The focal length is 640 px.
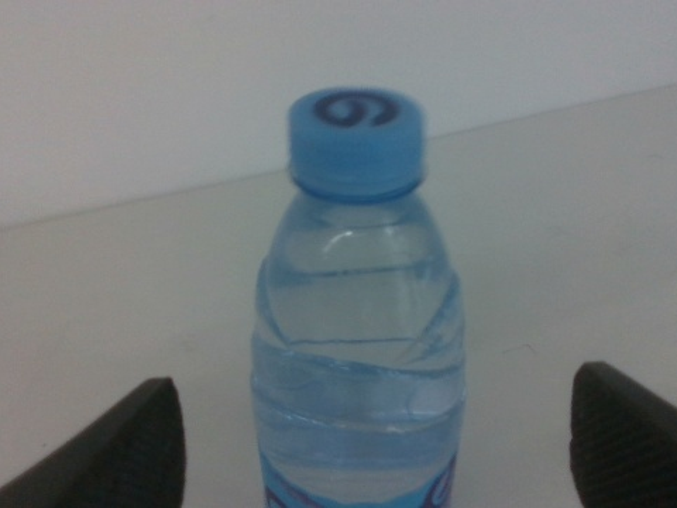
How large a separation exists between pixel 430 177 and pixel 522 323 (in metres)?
0.173

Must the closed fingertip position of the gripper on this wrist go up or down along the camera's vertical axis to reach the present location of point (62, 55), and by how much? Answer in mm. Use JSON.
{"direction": "up", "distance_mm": 143}

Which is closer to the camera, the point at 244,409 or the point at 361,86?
the point at 244,409

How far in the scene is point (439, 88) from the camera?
0.473 metres

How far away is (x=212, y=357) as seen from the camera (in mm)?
339

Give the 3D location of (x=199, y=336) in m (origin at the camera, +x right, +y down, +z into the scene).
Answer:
(-0.076, 0.045, 0.355)

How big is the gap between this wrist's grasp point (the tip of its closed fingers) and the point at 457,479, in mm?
171

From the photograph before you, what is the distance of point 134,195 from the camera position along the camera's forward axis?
0.423 meters

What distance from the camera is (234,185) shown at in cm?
45.2

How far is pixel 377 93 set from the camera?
1.498 ft

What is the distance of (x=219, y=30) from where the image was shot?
39.3 centimetres

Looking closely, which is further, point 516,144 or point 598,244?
point 516,144

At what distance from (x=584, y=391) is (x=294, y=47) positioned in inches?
13.81

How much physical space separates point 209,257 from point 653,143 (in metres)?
0.401

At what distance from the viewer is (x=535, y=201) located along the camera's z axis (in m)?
0.472

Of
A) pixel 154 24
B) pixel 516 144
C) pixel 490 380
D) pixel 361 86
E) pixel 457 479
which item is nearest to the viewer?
pixel 457 479

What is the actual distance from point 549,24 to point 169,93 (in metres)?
0.287

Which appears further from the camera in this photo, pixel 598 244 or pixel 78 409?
pixel 598 244

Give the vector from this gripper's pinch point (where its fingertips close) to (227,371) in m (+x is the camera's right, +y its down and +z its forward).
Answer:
(-0.065, 0.029, 0.210)

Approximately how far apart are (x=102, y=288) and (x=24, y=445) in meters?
0.123

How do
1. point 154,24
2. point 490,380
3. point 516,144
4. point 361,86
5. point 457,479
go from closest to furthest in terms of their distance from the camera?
1. point 457,479
2. point 490,380
3. point 154,24
4. point 361,86
5. point 516,144

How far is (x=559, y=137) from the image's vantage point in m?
0.551

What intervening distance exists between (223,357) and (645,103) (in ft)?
1.563

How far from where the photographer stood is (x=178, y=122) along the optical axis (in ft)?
1.350

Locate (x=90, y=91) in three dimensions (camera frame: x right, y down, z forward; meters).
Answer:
(-0.146, -0.096, 0.383)

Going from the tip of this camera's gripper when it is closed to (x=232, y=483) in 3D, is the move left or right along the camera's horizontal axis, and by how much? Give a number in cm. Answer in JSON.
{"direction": "left", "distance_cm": 5.3}

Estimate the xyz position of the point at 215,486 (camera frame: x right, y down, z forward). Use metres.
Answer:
(-0.051, 0.097, 0.270)
